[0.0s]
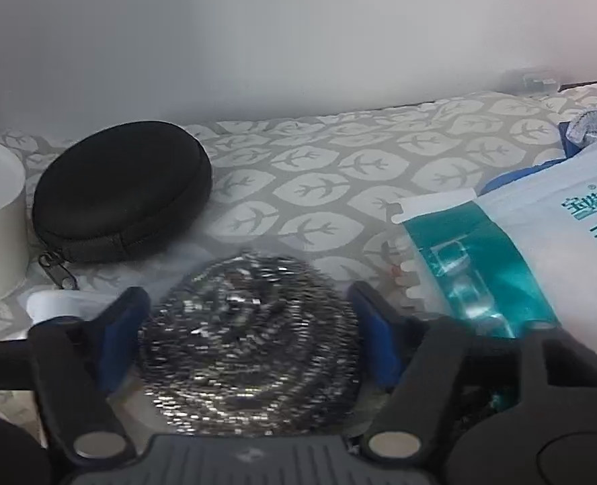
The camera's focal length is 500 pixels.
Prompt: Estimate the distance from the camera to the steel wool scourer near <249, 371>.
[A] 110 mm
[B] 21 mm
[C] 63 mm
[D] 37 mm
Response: A

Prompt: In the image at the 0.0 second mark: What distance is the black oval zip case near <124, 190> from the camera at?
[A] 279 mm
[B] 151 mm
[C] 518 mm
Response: B

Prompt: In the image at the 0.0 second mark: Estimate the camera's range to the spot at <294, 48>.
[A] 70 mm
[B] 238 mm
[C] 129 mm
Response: B

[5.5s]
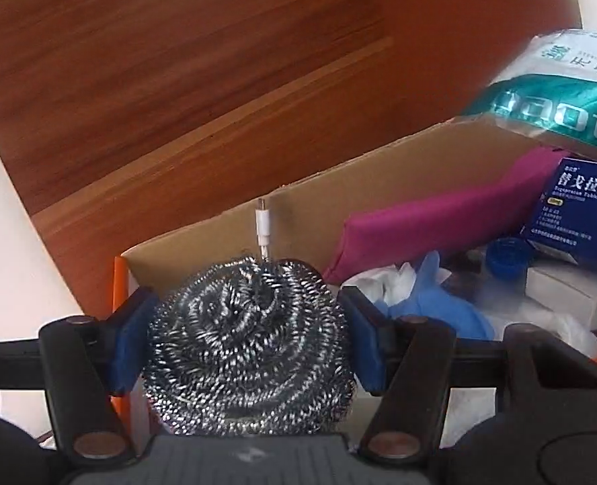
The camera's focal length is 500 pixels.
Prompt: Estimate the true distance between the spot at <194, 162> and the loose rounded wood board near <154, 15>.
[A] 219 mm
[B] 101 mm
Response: B

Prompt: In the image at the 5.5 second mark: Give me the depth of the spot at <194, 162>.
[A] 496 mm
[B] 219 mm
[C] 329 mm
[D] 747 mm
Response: C

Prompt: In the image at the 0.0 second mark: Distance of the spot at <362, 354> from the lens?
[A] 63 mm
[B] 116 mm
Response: B

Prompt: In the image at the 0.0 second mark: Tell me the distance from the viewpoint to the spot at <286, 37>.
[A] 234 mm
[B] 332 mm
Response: A

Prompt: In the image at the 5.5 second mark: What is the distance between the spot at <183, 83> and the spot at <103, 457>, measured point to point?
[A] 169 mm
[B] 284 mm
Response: B

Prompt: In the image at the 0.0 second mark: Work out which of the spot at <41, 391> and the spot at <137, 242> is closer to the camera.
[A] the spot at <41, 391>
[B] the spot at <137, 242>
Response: A

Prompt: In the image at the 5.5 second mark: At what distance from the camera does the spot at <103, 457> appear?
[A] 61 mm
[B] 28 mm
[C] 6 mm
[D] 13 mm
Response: A

